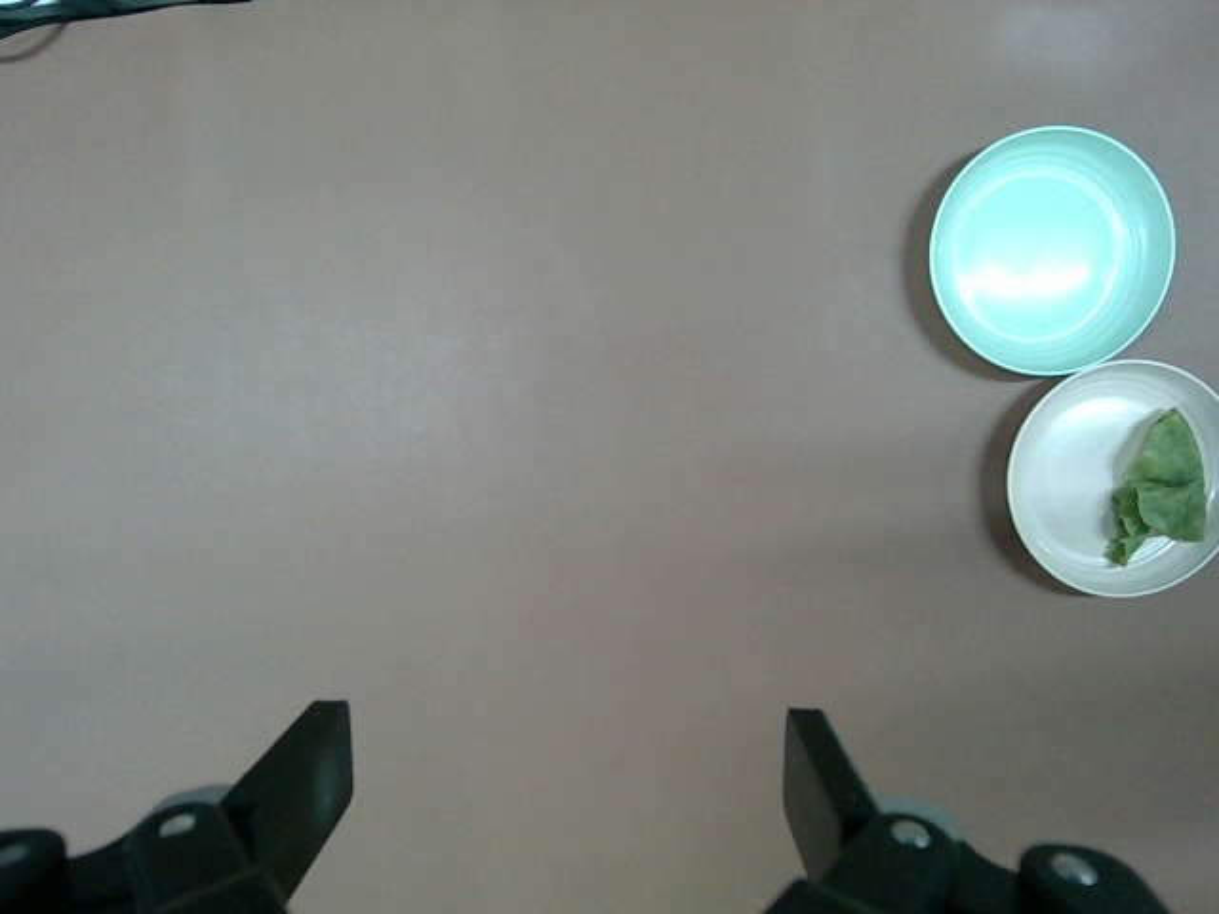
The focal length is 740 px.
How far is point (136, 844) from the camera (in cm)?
10.1
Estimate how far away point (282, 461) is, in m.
0.636
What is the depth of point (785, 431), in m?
0.630
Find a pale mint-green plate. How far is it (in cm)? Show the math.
Location: (1052, 233)
Edges: (1052, 126), (1052, 374)
Size in pixels = 374 - 126 = 248 px
Actual size ~ 19.8 cm
Depth = focal length * actual size / size in pixels = 740 * 19.8 / 248 = 59.1 cm
